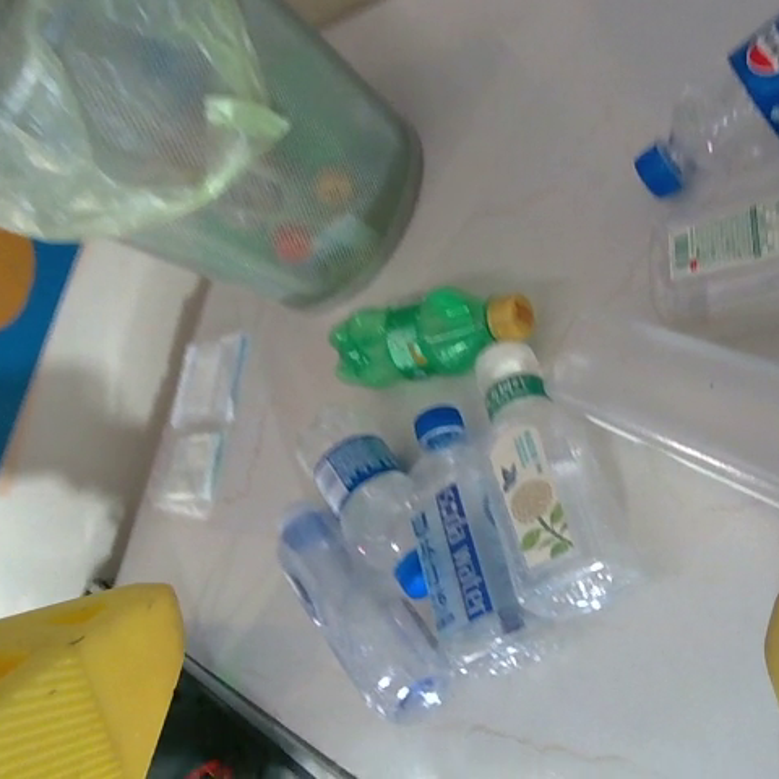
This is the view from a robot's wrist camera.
Prompt: If the blue cap at column 658, row 169 were mistakenly moved to exactly where the green bottle at column 434, row 336 is, would it shift to the left or right?
Response: Left.

Prompt: Sweeping your eyes across this photo in one direction, from which side, left or right, should you start so that the blue cap at column 658, row 169 is seen before the green bottle at column 434, row 336?
Response: Right.

Prompt: Which of the green bottle at column 434, row 336 or the blue cap at column 658, row 169 leaves more empty space between itself and the top of the image?
Response: The green bottle.

Prompt: Reading the image from its top edge downward, does the blue cap at column 658, row 169 come after the green bottle at column 434, row 336?
Response: No.

